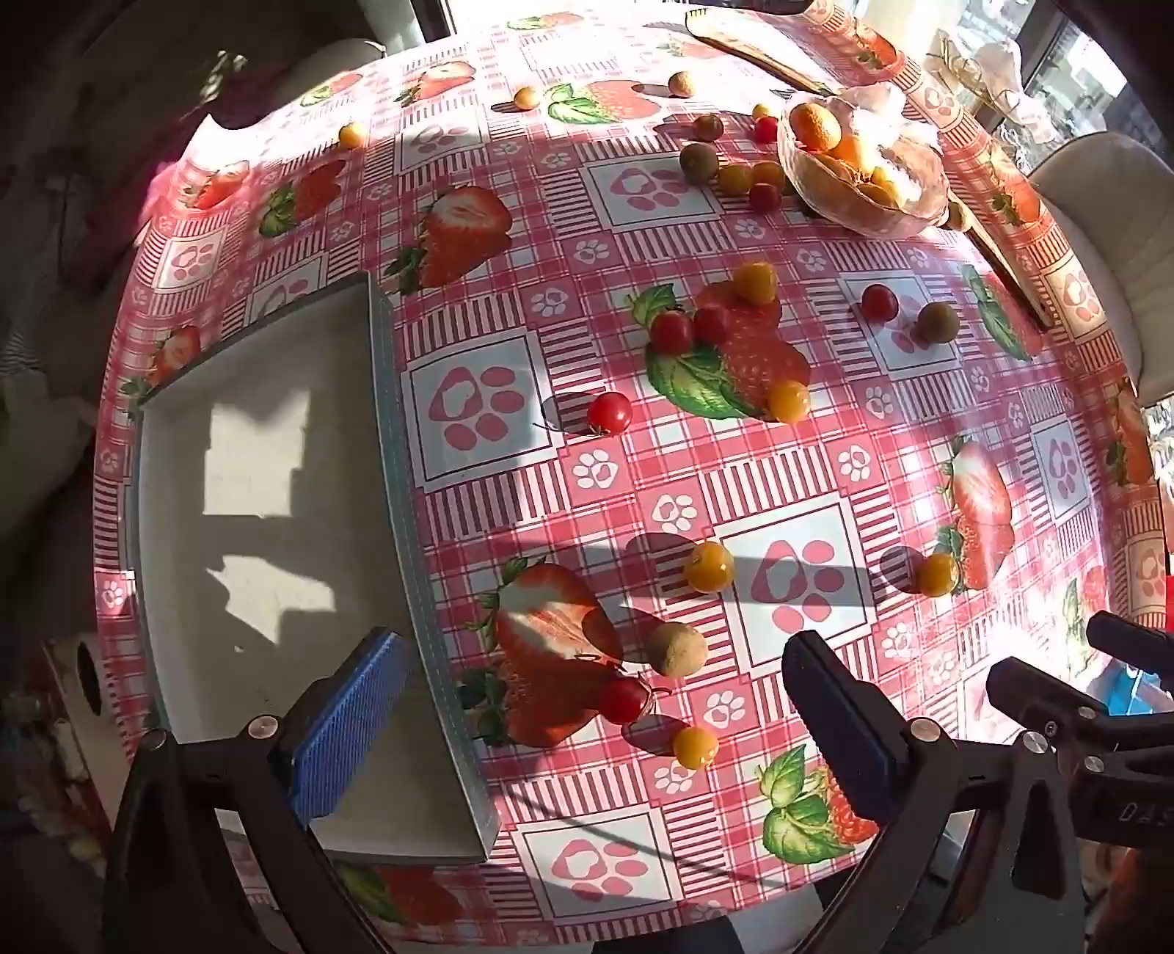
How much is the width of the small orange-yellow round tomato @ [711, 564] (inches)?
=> 0.8
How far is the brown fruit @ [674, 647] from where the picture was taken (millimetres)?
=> 174
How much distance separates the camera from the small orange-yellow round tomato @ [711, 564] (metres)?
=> 0.184
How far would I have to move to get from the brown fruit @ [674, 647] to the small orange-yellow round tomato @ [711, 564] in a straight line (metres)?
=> 0.038
